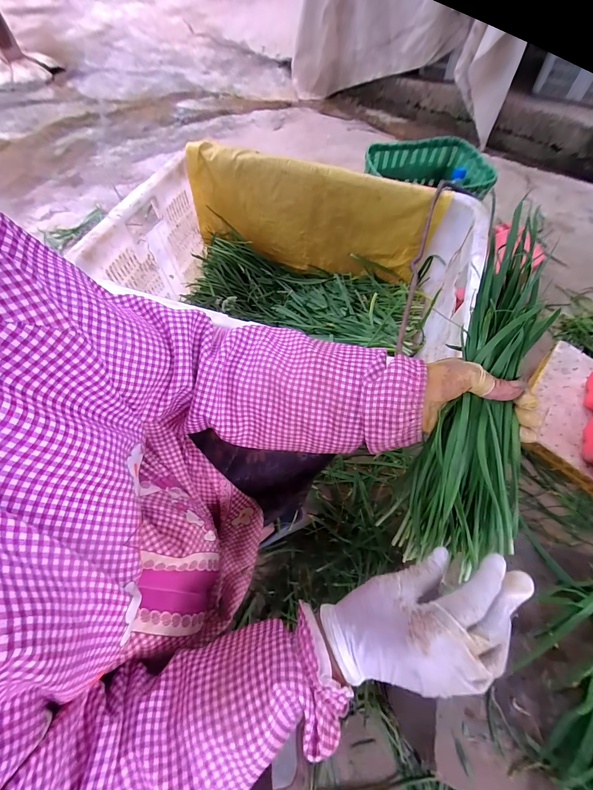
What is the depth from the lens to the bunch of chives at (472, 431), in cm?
29.7
